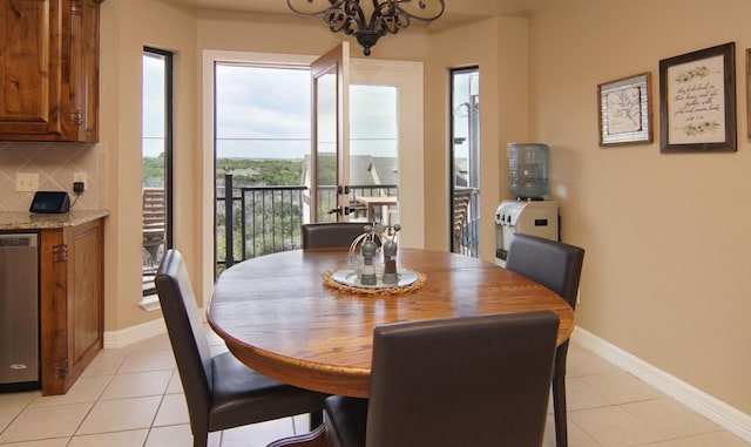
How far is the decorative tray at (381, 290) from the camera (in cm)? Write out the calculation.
Opposite edges: (323, 283), (424, 283)
Physical span: about 37.9 cm
Span in the image = 424 - 323 = 101 px
Focal length: about 480 px
Depth = focal length * physical span / span in the image = 480 * 37.9 / 101 = 180.1 cm
